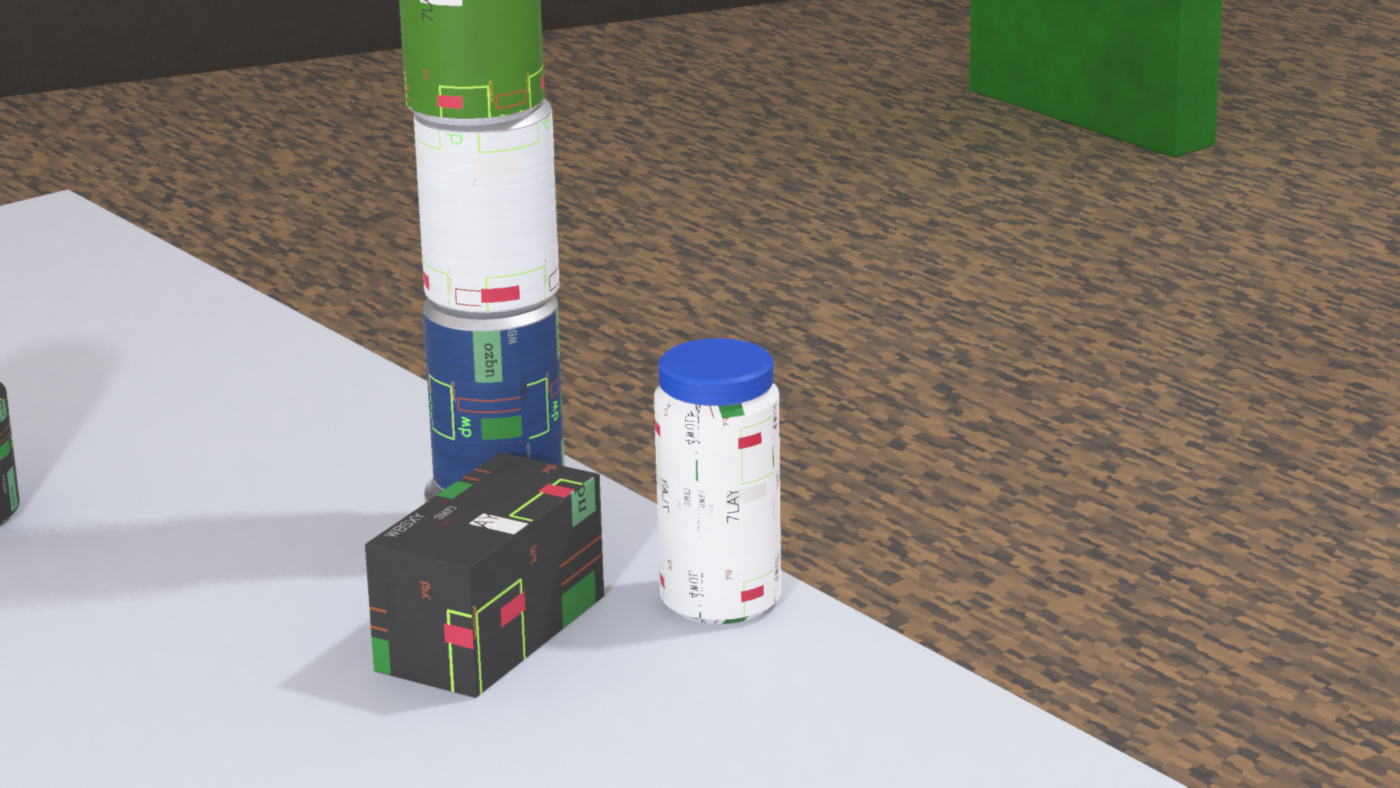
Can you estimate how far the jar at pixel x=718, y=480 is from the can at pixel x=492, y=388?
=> Around 0.15m.
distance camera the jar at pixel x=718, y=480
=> Estimated at 1.57m.
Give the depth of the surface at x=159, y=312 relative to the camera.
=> 2.05m.
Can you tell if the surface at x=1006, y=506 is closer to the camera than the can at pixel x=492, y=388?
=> no
